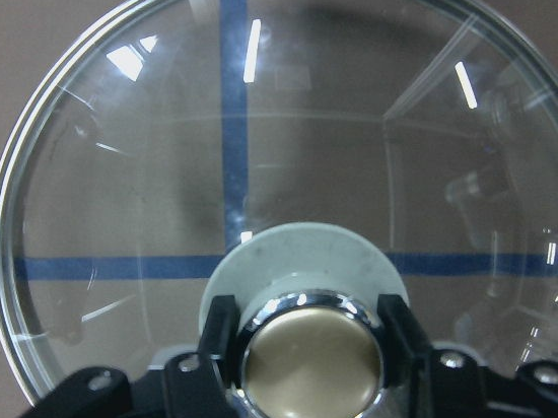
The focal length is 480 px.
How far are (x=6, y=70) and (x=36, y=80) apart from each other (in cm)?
1.2

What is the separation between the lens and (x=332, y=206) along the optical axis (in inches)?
8.00

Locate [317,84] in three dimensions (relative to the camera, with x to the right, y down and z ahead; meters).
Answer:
(0.016, -0.052, 0.198)

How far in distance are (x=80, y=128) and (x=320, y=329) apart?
0.455 ft

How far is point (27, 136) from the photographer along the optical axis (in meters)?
0.190

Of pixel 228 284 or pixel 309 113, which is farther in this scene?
pixel 309 113

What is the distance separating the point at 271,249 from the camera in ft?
0.483

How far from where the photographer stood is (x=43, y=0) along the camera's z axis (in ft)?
0.583

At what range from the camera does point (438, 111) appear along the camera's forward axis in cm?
20.5

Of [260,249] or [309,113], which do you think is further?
[309,113]

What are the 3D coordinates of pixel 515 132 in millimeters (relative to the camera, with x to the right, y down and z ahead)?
(102, -33, 205)

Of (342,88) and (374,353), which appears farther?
(342,88)

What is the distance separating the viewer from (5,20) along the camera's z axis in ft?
0.587

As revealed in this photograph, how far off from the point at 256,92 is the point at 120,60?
57 millimetres

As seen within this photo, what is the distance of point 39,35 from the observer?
18.0 centimetres

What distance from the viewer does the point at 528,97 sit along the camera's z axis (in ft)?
0.653

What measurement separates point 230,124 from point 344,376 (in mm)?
115

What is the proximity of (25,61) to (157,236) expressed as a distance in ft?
0.283

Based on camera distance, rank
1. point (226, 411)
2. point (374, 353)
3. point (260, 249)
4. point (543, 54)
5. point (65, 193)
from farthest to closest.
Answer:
point (65, 193) → point (543, 54) → point (260, 249) → point (374, 353) → point (226, 411)

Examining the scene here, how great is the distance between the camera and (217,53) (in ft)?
0.640

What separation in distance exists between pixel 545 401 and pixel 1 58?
20.7 cm

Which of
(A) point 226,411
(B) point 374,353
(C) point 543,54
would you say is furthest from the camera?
(C) point 543,54

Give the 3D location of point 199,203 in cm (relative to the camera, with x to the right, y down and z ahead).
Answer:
(-3.4, -0.2, 20.4)
